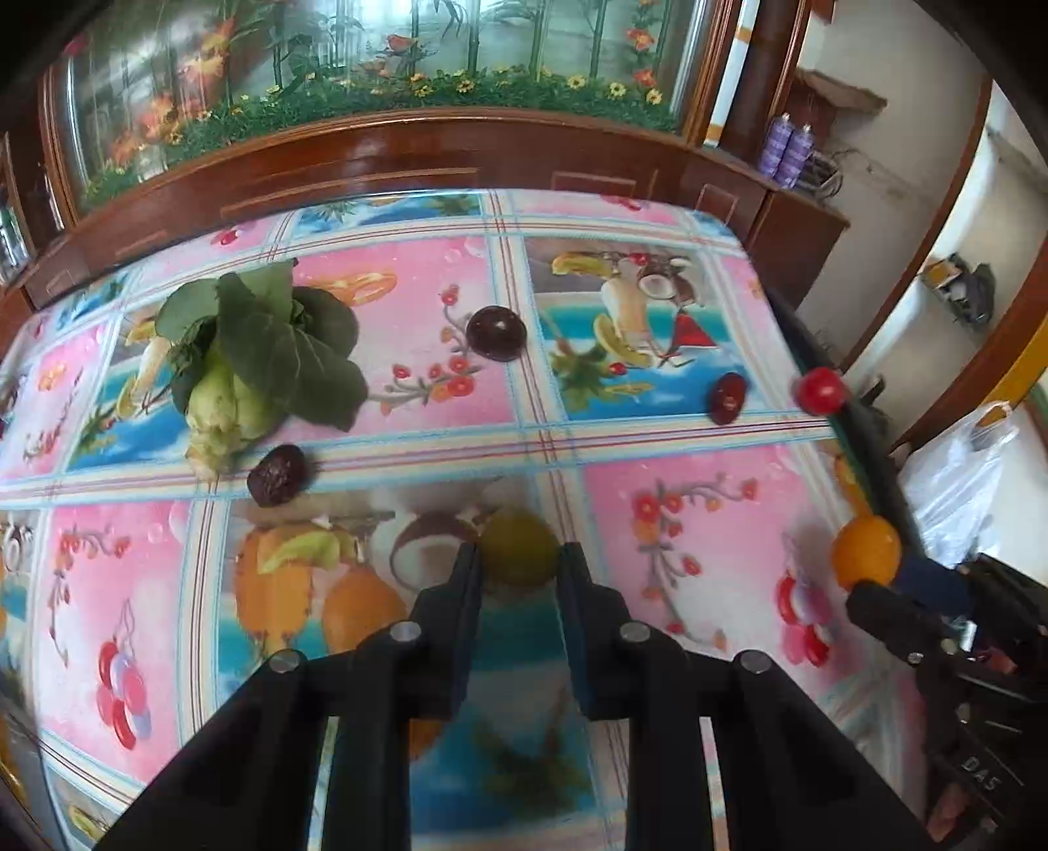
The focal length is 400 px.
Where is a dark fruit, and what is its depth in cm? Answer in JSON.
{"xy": [278, 476], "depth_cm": 12.8}
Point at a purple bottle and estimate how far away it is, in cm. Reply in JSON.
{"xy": [773, 154], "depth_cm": 71.1}
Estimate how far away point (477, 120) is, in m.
0.678
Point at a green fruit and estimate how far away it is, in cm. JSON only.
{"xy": [518, 544], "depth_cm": 11.4}
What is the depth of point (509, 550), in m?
0.114
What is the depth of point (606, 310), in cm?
21.0
